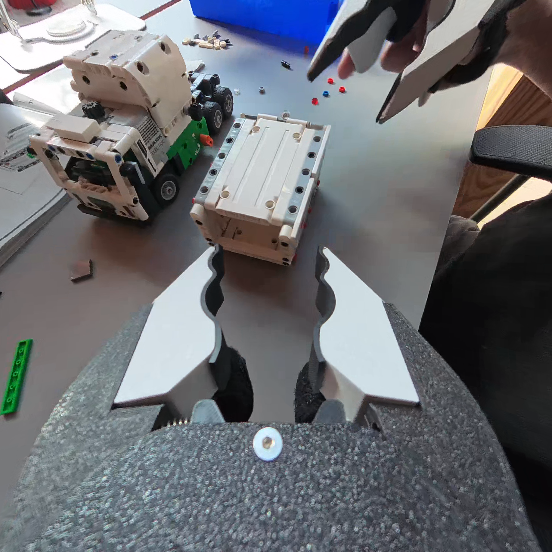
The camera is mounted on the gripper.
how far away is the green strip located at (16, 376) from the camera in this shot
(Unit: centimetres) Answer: 16.2
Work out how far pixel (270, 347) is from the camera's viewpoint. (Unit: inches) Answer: 6.8
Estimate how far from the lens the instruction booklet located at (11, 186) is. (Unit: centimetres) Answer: 24.1
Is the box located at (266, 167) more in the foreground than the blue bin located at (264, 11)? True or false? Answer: true
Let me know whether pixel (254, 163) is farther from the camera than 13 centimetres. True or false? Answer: true
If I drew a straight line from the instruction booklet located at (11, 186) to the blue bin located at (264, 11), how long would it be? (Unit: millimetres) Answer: 441
